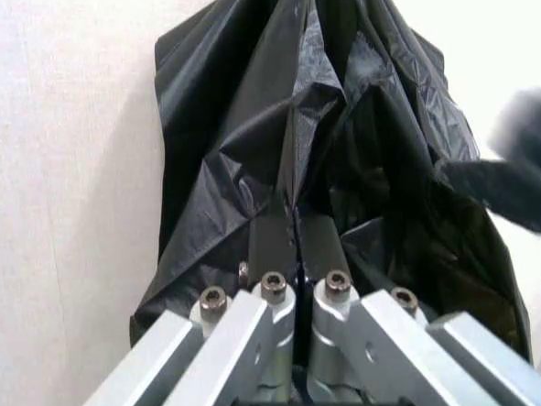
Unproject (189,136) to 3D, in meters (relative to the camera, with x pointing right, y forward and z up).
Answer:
(-0.056, 0.203, 0.034)

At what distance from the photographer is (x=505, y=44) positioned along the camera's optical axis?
0.414 m

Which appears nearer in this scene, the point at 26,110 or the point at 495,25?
the point at 26,110

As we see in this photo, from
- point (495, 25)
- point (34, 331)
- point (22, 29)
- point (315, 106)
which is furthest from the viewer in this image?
point (495, 25)

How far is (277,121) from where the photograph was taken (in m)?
0.142

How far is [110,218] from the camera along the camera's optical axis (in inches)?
9.89

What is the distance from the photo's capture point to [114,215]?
25.2 centimetres

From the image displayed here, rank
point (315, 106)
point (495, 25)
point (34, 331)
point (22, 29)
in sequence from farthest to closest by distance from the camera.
1. point (495, 25)
2. point (34, 331)
3. point (22, 29)
4. point (315, 106)

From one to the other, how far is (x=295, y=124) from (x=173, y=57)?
11.8cm

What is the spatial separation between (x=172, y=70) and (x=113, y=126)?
0.235ft

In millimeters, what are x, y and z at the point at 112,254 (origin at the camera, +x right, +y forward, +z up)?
(-141, 259, -34)

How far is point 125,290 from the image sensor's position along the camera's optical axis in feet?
0.895

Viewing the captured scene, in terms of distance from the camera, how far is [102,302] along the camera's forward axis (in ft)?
0.870

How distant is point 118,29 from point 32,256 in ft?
0.500

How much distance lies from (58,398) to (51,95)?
8.19 inches

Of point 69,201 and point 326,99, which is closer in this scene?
point 326,99

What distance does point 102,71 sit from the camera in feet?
0.730

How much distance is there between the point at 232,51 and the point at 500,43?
1.320ft

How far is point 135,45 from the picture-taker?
0.749 feet

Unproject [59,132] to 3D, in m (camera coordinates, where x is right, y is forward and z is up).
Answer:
(-0.161, 0.220, 0.040)

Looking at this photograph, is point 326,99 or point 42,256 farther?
point 42,256

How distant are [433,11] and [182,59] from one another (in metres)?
0.301

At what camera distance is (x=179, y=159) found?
0.673ft
